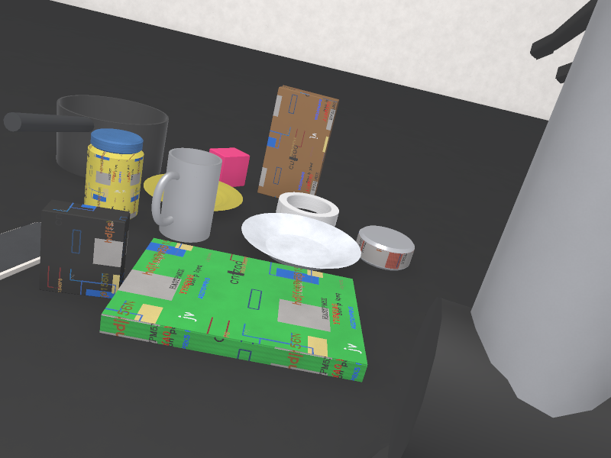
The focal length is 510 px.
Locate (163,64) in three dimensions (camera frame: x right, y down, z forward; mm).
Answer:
(-562, -650, 2009)

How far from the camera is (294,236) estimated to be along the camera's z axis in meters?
0.753

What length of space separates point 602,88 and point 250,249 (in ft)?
1.719

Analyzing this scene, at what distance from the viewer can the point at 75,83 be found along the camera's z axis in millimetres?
1359

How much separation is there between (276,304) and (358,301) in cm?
13.0

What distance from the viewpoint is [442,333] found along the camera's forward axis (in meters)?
0.264

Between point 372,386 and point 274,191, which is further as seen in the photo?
point 274,191

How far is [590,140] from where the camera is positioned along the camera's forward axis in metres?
0.213

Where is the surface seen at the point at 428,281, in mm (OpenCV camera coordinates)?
(176, 75, 726)

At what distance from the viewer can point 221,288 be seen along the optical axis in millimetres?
541

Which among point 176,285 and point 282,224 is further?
point 282,224

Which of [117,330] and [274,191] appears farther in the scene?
[274,191]

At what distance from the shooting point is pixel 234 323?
0.490 meters

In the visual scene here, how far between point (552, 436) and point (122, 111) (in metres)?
0.858

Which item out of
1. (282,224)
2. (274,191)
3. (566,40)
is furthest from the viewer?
(274,191)

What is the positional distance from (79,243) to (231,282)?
16.0 centimetres

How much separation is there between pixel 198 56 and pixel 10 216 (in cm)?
205.4

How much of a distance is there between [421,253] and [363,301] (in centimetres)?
22.7

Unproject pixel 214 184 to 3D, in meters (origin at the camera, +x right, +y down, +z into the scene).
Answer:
(-0.117, -0.057, 0.653)

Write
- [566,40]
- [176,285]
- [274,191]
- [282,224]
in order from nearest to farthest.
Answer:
[566,40]
[176,285]
[282,224]
[274,191]

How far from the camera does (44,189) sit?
714 millimetres

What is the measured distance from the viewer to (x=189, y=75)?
1.898 metres

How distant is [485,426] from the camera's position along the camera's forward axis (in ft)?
0.802
